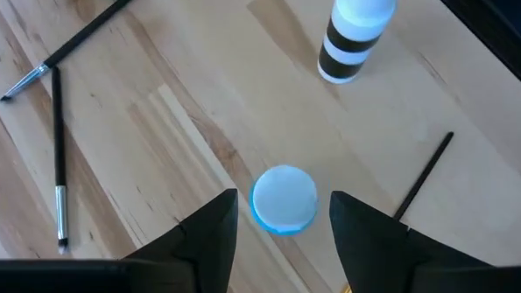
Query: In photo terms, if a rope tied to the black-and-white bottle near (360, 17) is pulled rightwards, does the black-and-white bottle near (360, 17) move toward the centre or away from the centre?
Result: Away from the centre.
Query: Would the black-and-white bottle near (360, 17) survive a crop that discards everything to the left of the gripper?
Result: Yes.
